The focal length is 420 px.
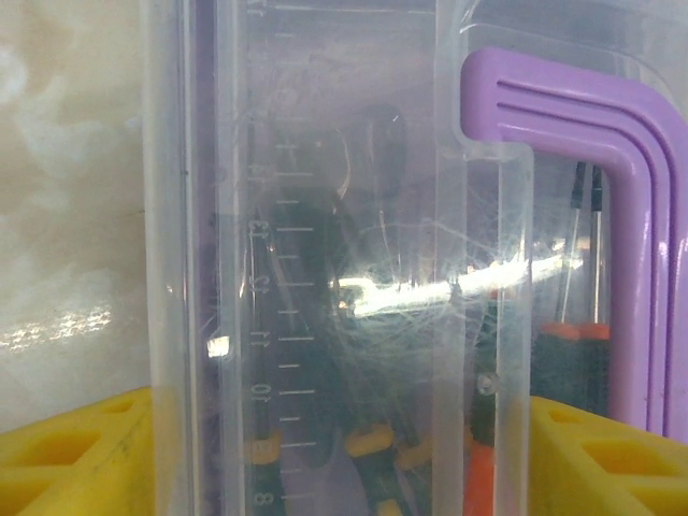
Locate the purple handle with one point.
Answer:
(634,215)

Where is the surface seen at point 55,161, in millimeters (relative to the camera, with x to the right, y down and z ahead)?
(-114, -41, 170)

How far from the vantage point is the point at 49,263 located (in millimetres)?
171

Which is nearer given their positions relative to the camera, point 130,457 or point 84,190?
point 130,457

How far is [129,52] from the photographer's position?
0.177 meters

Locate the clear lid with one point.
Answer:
(323, 161)

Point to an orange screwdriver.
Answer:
(575,335)

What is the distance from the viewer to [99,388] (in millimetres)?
179

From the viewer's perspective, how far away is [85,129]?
0.173m

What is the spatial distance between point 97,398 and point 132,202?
3.35 inches

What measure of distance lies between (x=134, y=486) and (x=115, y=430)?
1.2 centimetres

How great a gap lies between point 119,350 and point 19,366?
0.037 meters

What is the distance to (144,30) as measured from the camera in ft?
0.578

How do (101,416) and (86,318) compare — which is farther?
(86,318)

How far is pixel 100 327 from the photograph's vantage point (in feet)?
0.585

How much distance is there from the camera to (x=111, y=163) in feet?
0.581

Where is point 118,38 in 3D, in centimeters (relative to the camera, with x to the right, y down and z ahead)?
(-9.2, -9.4, 17.6)

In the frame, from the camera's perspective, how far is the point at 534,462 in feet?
0.277

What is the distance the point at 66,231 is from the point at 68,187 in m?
0.018
